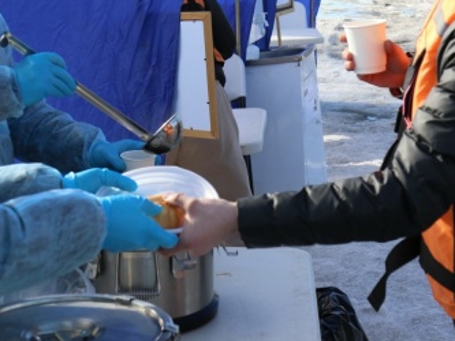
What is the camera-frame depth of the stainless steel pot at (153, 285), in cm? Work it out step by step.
Edge pixels: (90, 280), (214, 280)
Actual span parallel to the image plane ≈ 28.5 cm
Span in the image = 214 − 90 = 124 px
Focal length ≈ 1010 px
Distance = focal length × actual span / span in the image = 1010 × 28.5 / 124 = 232.1 cm
